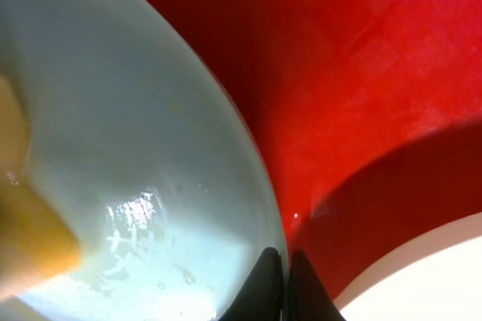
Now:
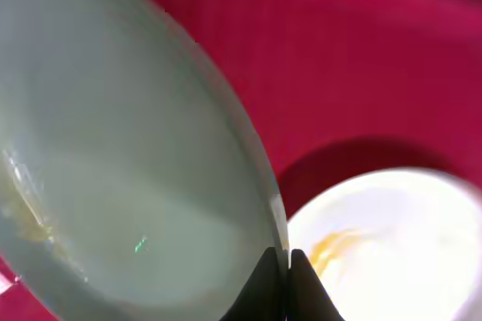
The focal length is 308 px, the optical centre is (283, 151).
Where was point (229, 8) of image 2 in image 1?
out of view
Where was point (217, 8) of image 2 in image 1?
out of view
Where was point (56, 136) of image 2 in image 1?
out of view
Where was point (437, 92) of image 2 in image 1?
out of view
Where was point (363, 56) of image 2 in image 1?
out of view
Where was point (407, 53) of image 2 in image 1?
out of view
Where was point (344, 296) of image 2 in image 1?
out of view
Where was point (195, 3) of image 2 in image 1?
out of view
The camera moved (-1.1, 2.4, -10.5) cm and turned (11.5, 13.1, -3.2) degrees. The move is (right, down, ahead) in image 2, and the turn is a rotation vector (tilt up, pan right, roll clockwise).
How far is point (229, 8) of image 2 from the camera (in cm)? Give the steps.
Same point in image 1: out of view, so can't triangulate
Estimated depth ≈ 18.9 cm
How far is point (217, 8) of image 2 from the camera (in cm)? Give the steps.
Same point in image 1: out of view, so can't triangulate
Estimated depth ≈ 18.9 cm
